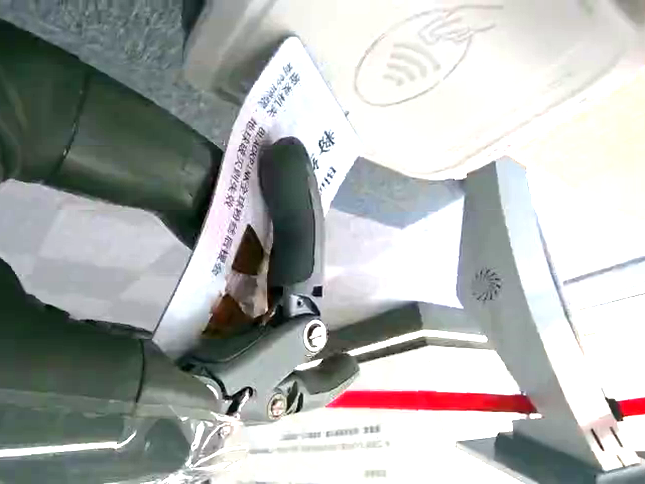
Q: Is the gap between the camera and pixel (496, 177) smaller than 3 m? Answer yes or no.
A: Yes.
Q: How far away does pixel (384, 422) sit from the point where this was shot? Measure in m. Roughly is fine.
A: Somewhere near 3.3 m.
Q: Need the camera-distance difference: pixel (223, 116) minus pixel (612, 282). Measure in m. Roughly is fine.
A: I'd say -1.9 m.
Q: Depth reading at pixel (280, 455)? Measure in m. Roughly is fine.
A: I'd estimate 4.0 m.
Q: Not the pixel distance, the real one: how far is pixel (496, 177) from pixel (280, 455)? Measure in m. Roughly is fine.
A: Around 3.6 m.
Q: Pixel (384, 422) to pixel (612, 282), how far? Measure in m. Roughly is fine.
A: Estimated: 1.9 m.
